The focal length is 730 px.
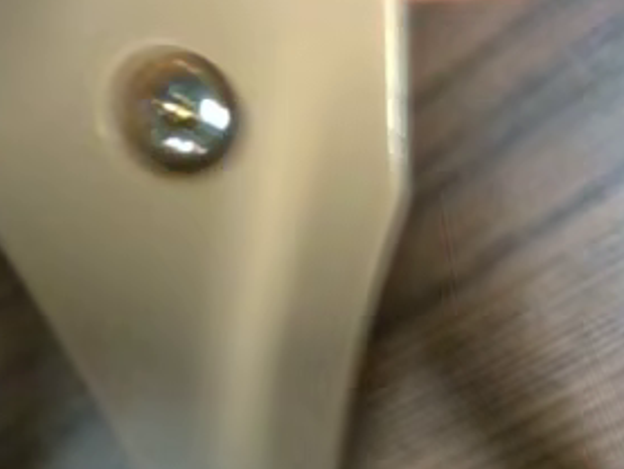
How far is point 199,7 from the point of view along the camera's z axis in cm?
5.2

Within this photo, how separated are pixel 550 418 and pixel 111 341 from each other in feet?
0.173

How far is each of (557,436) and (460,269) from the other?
0.026m

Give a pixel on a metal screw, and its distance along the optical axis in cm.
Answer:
[179,113], 5.6 cm

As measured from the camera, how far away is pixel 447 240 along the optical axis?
0.077 metres

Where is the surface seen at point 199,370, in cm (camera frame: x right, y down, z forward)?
(-1.0, 1.2, 6.4)

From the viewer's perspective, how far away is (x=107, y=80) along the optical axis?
5.4 cm

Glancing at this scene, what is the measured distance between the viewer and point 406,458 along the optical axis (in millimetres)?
89

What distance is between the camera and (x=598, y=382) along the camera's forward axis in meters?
0.084

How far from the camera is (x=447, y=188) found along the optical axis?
0.245 ft

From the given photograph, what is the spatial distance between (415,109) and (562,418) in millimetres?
42

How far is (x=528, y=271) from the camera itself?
0.078 metres

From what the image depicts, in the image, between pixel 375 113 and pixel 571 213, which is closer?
pixel 375 113

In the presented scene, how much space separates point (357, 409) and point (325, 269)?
0.102 feet

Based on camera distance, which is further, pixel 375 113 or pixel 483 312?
pixel 483 312

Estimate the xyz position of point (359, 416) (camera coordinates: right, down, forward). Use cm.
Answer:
(0.6, 2.2, 8.6)

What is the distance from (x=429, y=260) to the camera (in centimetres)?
7.8
